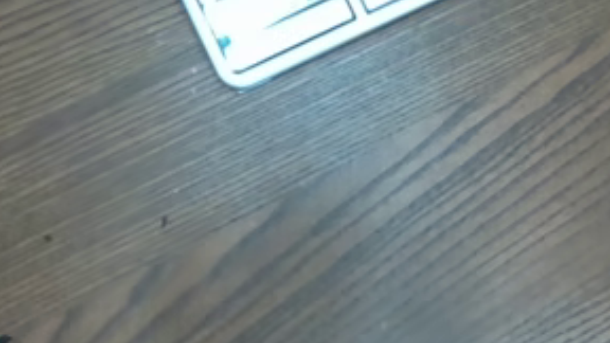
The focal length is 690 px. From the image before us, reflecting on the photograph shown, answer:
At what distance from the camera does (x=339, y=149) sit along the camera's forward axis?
353 millimetres

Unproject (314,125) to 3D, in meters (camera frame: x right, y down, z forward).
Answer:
(0.005, -0.024, 0.353)

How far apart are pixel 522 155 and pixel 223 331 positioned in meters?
0.177

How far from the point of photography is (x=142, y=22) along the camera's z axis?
354 millimetres

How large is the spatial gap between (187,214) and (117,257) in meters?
0.040

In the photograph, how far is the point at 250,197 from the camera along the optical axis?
35.2 cm

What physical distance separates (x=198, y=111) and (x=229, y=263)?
79 millimetres

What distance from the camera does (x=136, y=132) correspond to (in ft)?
1.156

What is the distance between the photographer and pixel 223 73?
339mm

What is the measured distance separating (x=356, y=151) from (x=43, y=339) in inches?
7.14

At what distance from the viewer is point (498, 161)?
0.354 meters

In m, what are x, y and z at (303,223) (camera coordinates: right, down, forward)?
(0.000, 0.026, 0.352)

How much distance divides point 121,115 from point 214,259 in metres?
0.087

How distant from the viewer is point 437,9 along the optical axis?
35.5 centimetres

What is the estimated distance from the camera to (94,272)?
1.151 feet

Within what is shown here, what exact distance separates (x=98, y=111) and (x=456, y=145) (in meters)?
0.183

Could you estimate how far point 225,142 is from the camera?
0.353 m

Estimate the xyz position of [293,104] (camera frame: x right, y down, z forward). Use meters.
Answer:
(-0.005, -0.034, 0.353)
